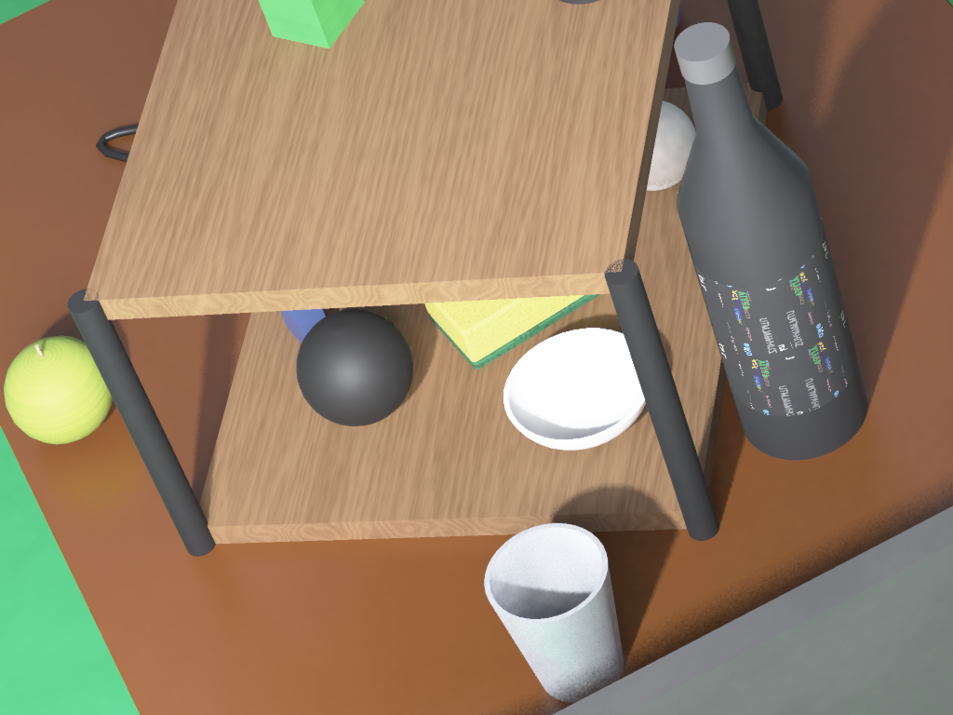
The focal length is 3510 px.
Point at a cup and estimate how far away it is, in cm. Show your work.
Location: (558, 608)
Edge pixels: (512, 636), (610, 583)
Apparent size = sqrt((610 - 512)^2 + (636 - 583)^2) = 111 px
Actual size ≈ 6.2 cm
Depth = focal length * actual size / apparent size = 3510 * 6.2 / 111 = 196.1 cm
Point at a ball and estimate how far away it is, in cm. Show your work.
Location: (355, 368)
Edge pixels: (296, 367), (412, 367)
Apparent size = 412 - 296 = 116 px
Actual size ≈ 7.0 cm
Depth = focal length * actual size / apparent size = 3510 * 7.0 / 116 = 211.8 cm
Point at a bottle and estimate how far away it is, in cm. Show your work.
Location: (764, 266)
Edge pixels: (692, 257), (821, 223)
Apparent size = sqrt((821 - 692)^2 + (257 - 223)^2) = 133 px
Actual size ≈ 7.4 cm
Depth = focal length * actual size / apparent size = 3510 * 7.4 / 133 = 195.3 cm
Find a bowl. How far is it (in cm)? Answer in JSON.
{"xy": [574, 390], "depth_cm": 210.2}
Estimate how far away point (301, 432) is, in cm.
214.2
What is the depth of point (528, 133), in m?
1.968
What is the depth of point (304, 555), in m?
2.096
